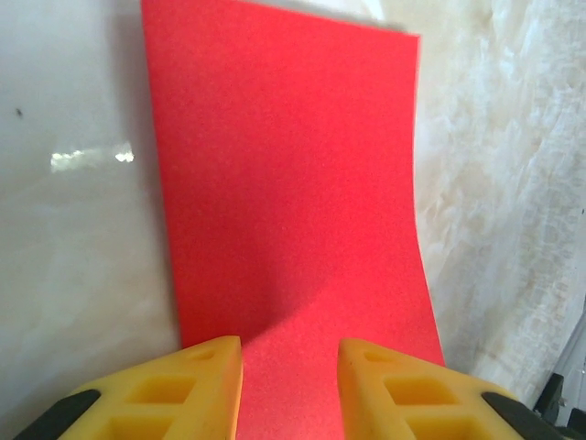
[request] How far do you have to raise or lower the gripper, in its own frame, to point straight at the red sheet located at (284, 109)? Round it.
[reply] Up 0.06 m.
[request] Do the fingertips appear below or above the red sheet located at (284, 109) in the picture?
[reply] Below.
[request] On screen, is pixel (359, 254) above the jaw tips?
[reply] Yes.
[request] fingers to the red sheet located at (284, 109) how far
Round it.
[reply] ~0.06 m.
